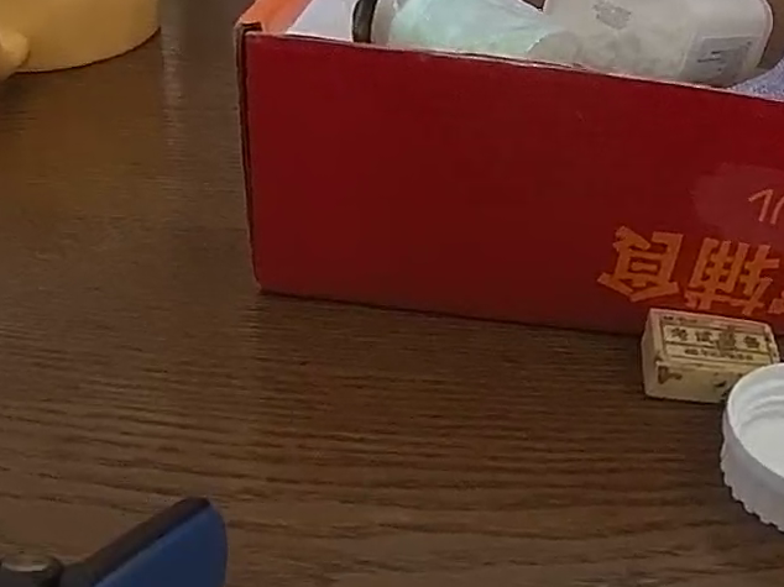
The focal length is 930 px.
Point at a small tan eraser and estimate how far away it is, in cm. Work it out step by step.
Location: (695, 354)
Endpoints: (642, 352), (770, 363)
Size in the image = sqrt((770 - 642)^2 + (363 - 352)^2) = 128 px
Physical size: about 3.1 cm
Depth = focal length * physical size / size in the image = 930 * 3.1 / 128 = 22.5 cm
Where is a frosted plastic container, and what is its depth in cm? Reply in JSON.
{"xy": [639, 14], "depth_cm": 32.1}
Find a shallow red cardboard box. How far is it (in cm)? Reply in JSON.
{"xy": [481, 187], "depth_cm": 20.7}
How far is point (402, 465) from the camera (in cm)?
18.9
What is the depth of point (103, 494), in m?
0.171
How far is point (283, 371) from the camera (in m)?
0.208
